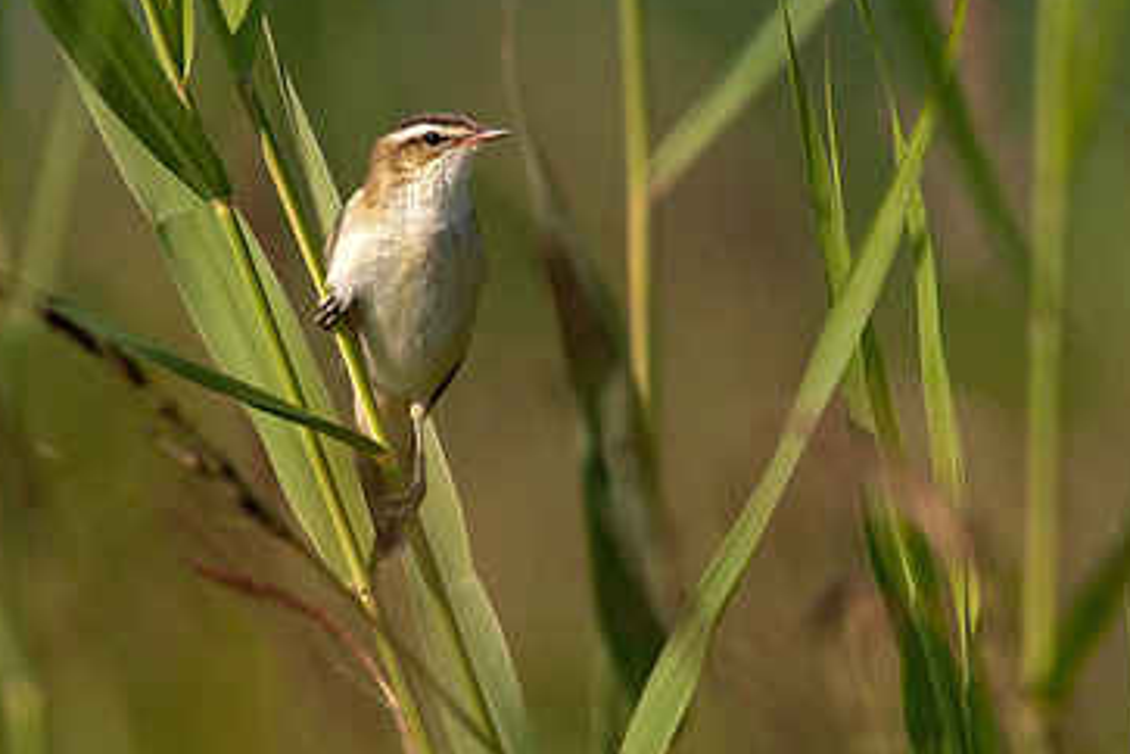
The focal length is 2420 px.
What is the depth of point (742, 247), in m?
0.74
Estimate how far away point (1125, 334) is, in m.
0.72
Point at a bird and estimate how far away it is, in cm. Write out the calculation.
Location: (409, 288)
Endpoints: (375, 562), (424, 113)
Size in the image = sqrt((424 - 375)**2 + (562 - 113)**2) = 452 px
Real size ~ 11.6 cm
Distance = focal length * real size / size in the image = 2420 * 11.6 / 452 = 62.1 cm
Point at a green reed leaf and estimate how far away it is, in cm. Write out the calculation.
Location: (602, 422)
Endpoints: (508, 10), (614, 739)
Size in the image = sqrt((614 - 508)**2 + (739 - 10)**2) = 737 px
Real size ~ 15.6 cm
Distance = focal length * real size / size in the image = 2420 * 15.6 / 737 = 51.2 cm
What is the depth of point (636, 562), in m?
0.51
